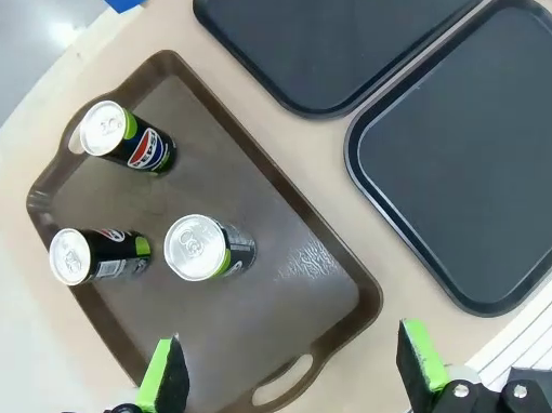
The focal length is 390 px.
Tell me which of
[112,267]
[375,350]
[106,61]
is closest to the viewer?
[112,267]

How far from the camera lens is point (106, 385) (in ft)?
1.44

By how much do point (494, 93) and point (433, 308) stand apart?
24.9cm

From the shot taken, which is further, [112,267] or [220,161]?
[220,161]

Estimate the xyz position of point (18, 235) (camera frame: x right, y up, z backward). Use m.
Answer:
(-0.371, -0.039, -0.483)

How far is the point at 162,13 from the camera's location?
470mm

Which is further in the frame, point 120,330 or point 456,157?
point 120,330

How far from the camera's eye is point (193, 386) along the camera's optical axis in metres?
0.41

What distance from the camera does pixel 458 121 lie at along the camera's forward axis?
0.39 metres

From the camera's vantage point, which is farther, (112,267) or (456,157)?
(456,157)

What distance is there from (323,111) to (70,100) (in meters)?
0.35

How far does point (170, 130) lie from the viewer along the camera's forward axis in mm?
445

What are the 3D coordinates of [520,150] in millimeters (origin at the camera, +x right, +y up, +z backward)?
(270, 64, -375)

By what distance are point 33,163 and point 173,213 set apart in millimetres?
249

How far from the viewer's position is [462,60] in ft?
1.29

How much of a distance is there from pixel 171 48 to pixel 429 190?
35.4 cm

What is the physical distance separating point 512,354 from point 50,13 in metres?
1.95

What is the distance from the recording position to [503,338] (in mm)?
499

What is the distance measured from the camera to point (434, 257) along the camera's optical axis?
383 mm

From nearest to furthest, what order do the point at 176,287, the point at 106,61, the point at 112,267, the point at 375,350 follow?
the point at 112,267, the point at 375,350, the point at 176,287, the point at 106,61

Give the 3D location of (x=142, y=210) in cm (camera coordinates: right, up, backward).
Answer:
(-15.7, -0.4, -44.3)

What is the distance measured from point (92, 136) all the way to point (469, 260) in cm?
39.2

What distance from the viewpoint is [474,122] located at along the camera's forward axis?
0.39m
